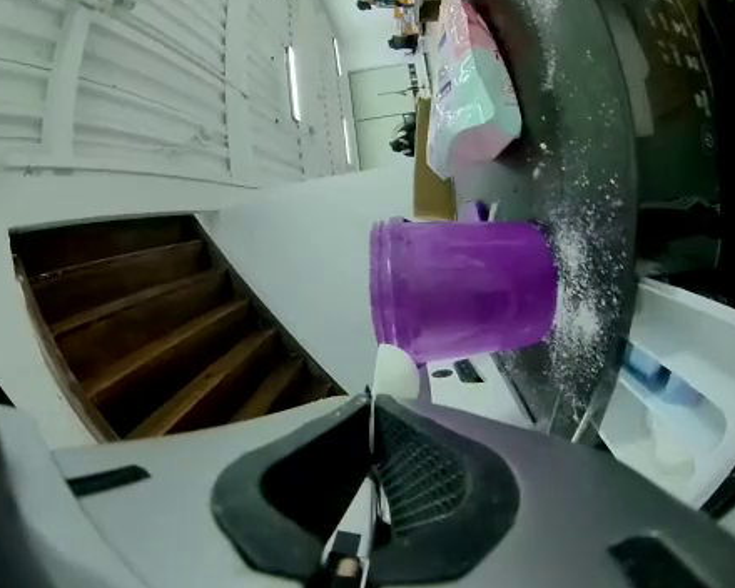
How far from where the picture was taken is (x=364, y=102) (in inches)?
177.06

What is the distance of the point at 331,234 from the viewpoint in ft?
5.406

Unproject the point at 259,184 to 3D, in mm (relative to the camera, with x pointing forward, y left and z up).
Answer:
(2484, 1181, 1176)

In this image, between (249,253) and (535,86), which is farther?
(249,253)

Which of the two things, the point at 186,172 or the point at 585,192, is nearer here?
the point at 585,192

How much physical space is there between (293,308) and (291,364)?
39.3 centimetres

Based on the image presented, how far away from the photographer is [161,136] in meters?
1.339

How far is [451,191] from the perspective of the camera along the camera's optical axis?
101.9 cm

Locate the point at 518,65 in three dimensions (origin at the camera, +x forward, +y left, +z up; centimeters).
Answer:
(16.9, -14.9, 22.5)

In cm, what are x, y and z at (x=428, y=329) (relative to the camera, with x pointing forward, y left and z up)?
(20.7, -5.1, -3.0)

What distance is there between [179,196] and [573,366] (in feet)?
6.378

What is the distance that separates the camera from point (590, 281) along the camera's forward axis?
143mm

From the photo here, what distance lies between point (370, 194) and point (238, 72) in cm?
214.8

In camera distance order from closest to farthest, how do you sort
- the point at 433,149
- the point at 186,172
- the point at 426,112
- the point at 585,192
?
the point at 585,192 < the point at 433,149 < the point at 426,112 < the point at 186,172

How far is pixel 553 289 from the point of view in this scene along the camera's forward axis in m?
0.190

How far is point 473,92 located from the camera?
187mm

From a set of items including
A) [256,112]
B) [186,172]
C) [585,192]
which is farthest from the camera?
[256,112]

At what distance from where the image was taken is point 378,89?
4.423 metres

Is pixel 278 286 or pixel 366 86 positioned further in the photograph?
pixel 366 86

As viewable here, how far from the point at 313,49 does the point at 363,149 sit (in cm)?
214.4

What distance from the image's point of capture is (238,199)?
193.0 cm

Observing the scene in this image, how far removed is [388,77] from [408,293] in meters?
6.252

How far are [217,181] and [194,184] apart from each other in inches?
10.07
